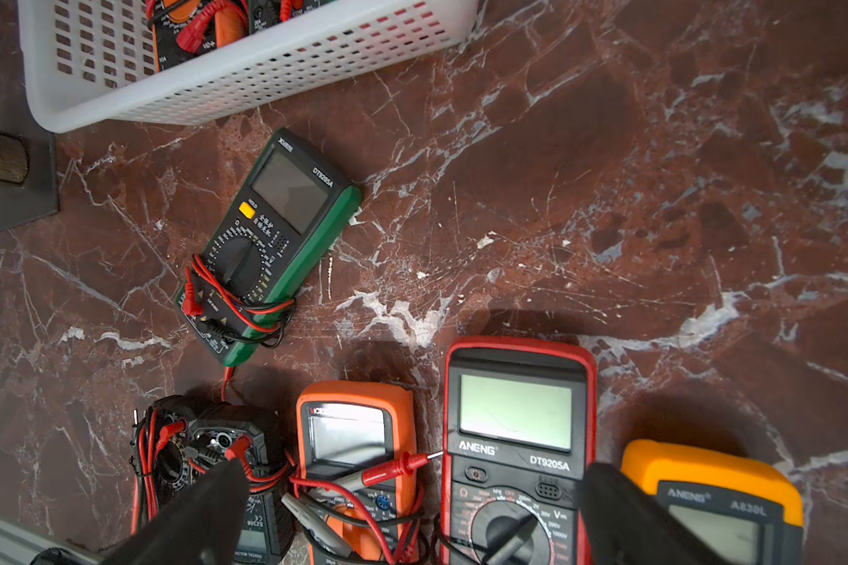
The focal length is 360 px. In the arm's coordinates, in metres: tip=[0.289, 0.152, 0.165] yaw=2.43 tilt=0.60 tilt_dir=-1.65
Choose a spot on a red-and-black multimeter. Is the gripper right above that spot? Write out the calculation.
Red-and-black multimeter: pixel (518, 398)
Spot straight below the gripper: (490, 368)
Gap right in the image: about 0.016 m
Gap up in the image: about -0.015 m
Image right, in the arm's axes = (cos(yaw), sin(yaw)) = (cos(2.43), sin(2.43)) = (-0.757, 0.653)
Image up, in the arm's axes = (-sin(yaw), cos(yaw)) = (-0.653, -0.757)
Move = gap right * image right + gap up * image up = 0.016 * (-0.757, 0.653) + (-0.015) * (-0.653, -0.757) = (-0.002, 0.022) m
New position = tip + move = (0.289, 0.152) + (-0.002, 0.022) = (0.287, 0.174) m
Length of the move = sqrt((-0.002)^2 + 0.022^2) = 0.022 m
Lined up (within 0.02 m)? 0.022 >= 0.02, so no
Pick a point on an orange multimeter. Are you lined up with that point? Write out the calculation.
Orange multimeter: pixel (356, 418)
Spot straight below the gripper: (490, 368)
Gap right in the image: about -0.085 m
Gap up in the image: about -0.036 m
Image right, in the arm's axes = (cos(yaw), sin(yaw)) = (cos(2.43), sin(2.43)) = (-0.757, 0.653)
Image up, in the arm's axes = (-sin(yaw), cos(yaw)) = (-0.653, -0.757)
Move = gap right * image right + gap up * image up = -0.085 * (-0.757, 0.653) + (-0.036) * (-0.653, -0.757) = (0.088, -0.028) m
New position = tip + move = (0.289, 0.152) + (0.088, -0.028) = (0.377, 0.124) m
Length of the move = sqrt(0.088^2 + (-0.028)^2) = 0.092 m
Lined up (within 0.02 m)? 0.092 >= 0.02, so no
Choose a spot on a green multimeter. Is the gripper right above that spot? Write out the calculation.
Green multimeter: pixel (296, 202)
Spot straight below the gripper: (490, 368)
Gap right in the image: about -0.146 m
Gap up in the image: about 0.102 m
Image right, in the arm's axes = (cos(yaw), sin(yaw)) = (cos(2.43), sin(2.43)) = (-0.757, 0.653)
Image up, in the arm's axes = (-sin(yaw), cos(yaw)) = (-0.653, -0.757)
Move = gap right * image right + gap up * image up = -0.146 * (-0.757, 0.653) + 0.102 * (-0.653, -0.757) = (0.044, -0.173) m
New position = tip + move = (0.289, 0.152) + (0.044, -0.173) = (0.333, -0.021) m
Length of the move = sqrt(0.044^2 + (-0.173)^2) = 0.179 m
Lined up (within 0.02 m)? 0.179 >= 0.02, so no
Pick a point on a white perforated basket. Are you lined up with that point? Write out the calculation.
White perforated basket: pixel (85, 37)
Spot straight below the gripper: (490, 368)
Gap right in the image: about -0.314 m
Gap up in the image: about 0.227 m
Image right, in the arm's axes = (cos(yaw), sin(yaw)) = (cos(2.43), sin(2.43)) = (-0.757, 0.653)
Image up, in the arm's axes = (-sin(yaw), cos(yaw)) = (-0.653, -0.757)
Move = gap right * image right + gap up * image up = -0.314 * (-0.757, 0.653) + 0.227 * (-0.653, -0.757) = (0.089, -0.377) m
New position = tip + move = (0.289, 0.152) + (0.089, -0.377) = (0.378, -0.225) m
Length of the move = sqrt(0.089^2 + (-0.377)^2) = 0.387 m
Lined up (within 0.02 m)? 0.387 >= 0.02, so no
